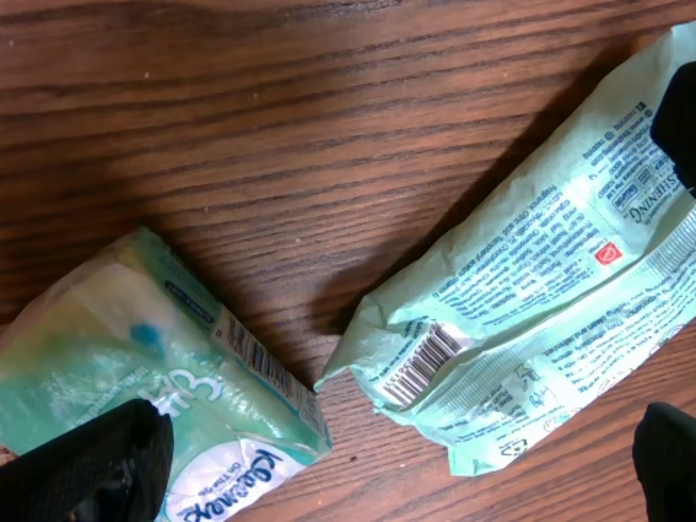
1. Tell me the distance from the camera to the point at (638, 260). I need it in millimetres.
About 112 mm from the camera.
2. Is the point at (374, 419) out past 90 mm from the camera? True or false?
True.
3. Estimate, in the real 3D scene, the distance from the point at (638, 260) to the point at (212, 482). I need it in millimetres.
Around 123 mm.
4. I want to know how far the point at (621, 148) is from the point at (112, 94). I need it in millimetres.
I'd say 116 mm.
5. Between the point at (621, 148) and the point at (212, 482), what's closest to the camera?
That's the point at (621, 148).
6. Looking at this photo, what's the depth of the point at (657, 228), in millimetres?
Roughly 109 mm.
